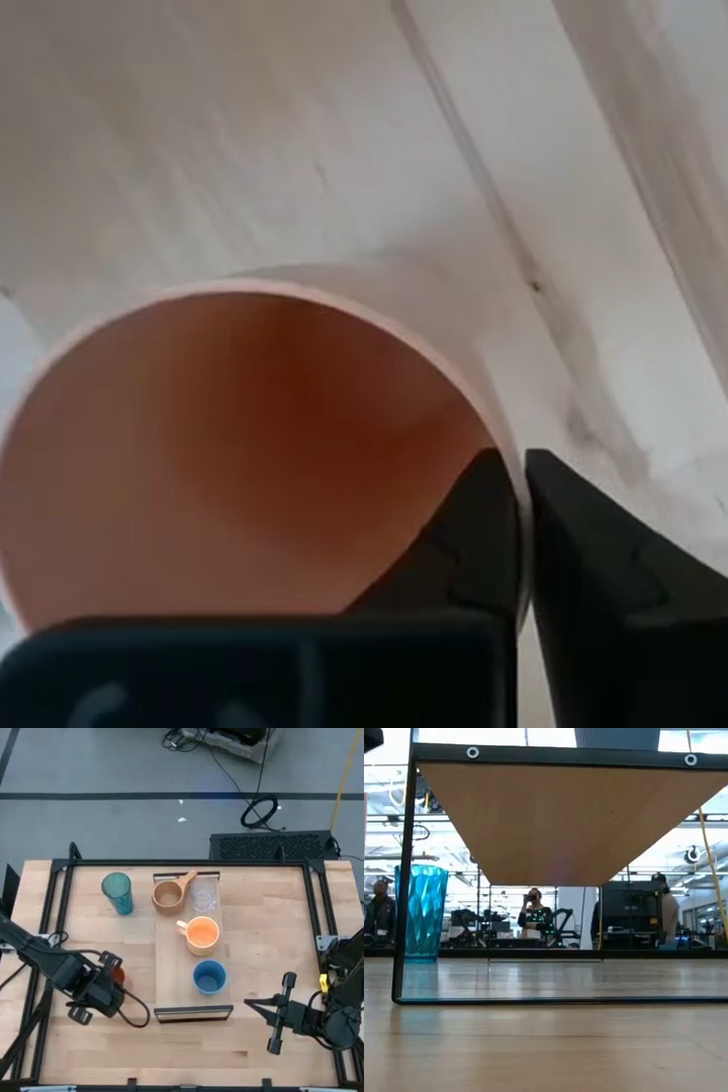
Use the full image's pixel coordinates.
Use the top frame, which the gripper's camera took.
### what is distance of point <721, 405> to the camera
A rough figure will do. Tell me briefly.
The camera is separated from point <721, 405> by 22cm.

### What's the depth to the small orange cup located at <243, 456>? A rough figure will do. Tell me briefly.
From the lens, the small orange cup located at <243, 456> is about 17cm away.

### In this picture, how far from the camera is point <164, 211>? A rough figure will do. Tell me briefly.
The range from the camera to point <164, 211> is 26cm.

### How far from the camera would you say point <460, 221> is? A rough figure will do. Tell me briefly.
Relative to the camera, point <460, 221> sits at a depth of 23cm.

### Depth reading at point <300, 466>? A rough figure will do. Tell me briefly.
The z-distance from the camera to point <300, 466> is 18cm.

### What distance separates point <158, 496> from the camera? A rough figure will do. Tell me briefly.
Seen from the camera, point <158, 496> lies at a depth of 14cm.

